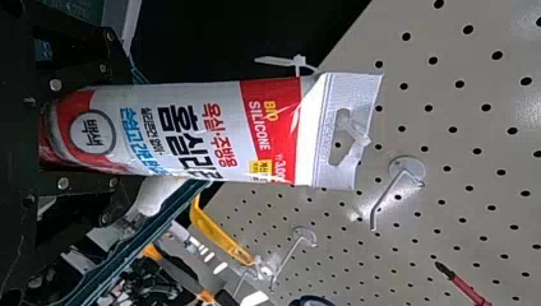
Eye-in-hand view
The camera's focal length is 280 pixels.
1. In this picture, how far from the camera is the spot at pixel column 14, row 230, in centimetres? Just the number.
7.6
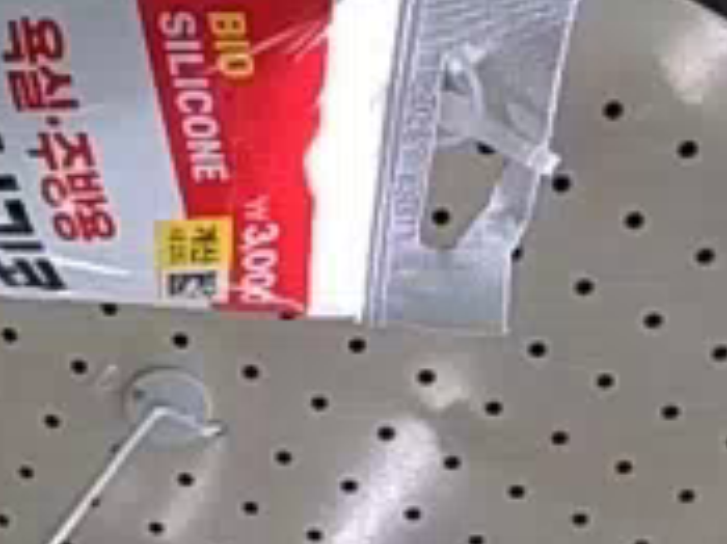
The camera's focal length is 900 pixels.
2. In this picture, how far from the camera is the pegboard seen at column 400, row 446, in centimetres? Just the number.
35.9
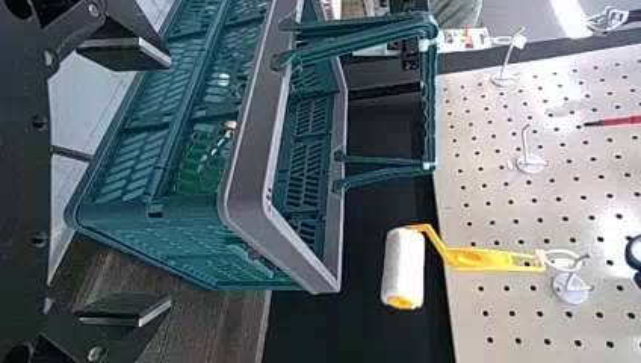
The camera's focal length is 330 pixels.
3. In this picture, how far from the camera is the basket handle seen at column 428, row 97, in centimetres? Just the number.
28.3
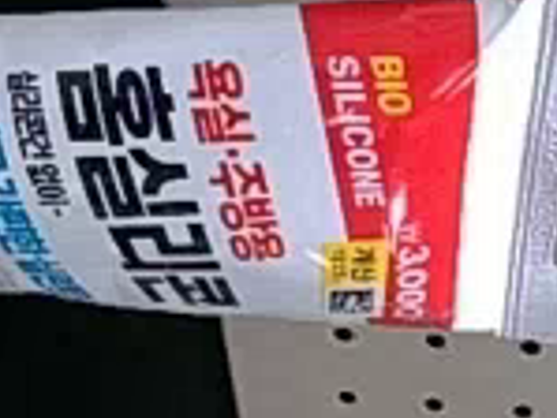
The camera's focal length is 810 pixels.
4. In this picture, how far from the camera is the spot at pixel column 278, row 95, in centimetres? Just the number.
9.0
